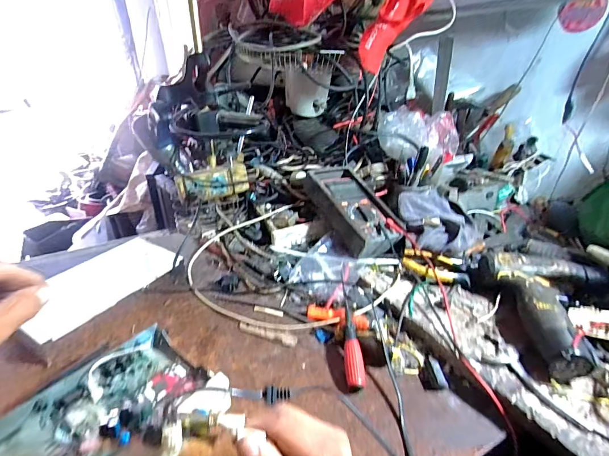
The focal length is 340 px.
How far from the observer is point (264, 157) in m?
0.859

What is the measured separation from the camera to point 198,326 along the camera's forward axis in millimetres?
490

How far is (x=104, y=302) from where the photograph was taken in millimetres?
482

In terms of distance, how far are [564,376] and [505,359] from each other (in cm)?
6.2

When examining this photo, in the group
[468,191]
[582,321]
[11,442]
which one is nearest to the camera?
[11,442]

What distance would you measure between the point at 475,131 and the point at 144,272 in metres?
0.927

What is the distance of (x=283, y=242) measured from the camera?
0.666m

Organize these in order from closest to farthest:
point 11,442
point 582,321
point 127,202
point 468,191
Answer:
point 11,442
point 582,321
point 468,191
point 127,202

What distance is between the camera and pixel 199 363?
43.6 cm

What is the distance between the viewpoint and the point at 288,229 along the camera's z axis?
0.665 meters

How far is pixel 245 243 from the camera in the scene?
0.668 meters

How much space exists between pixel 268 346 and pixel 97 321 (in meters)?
0.256

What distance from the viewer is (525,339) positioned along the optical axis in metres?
0.444

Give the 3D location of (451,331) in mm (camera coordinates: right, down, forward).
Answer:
(198, 140, 454)

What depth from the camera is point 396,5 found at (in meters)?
0.695

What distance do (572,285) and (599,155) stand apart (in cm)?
43.7

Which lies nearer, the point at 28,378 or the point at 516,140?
the point at 28,378

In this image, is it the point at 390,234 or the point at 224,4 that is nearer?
the point at 390,234

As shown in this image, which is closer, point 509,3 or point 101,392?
point 101,392

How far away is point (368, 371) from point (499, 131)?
0.762 m

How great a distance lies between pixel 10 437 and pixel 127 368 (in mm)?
116

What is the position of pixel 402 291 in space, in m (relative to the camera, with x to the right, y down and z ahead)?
(0.155, 0.101, 0.532)

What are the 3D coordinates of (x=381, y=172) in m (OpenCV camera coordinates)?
(0.187, -0.136, 0.819)
